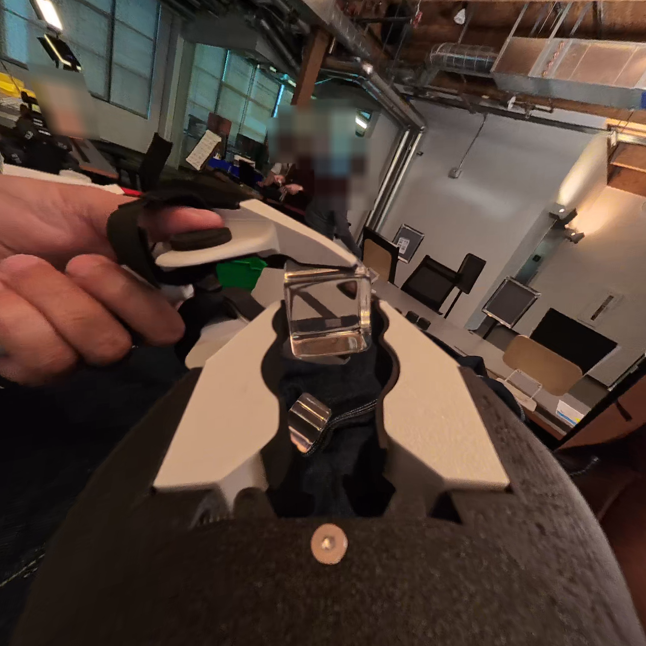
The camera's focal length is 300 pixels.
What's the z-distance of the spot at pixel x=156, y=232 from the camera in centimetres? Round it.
14
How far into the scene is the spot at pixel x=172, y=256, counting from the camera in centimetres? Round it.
12
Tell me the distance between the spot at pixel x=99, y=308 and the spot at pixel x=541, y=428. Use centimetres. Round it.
190
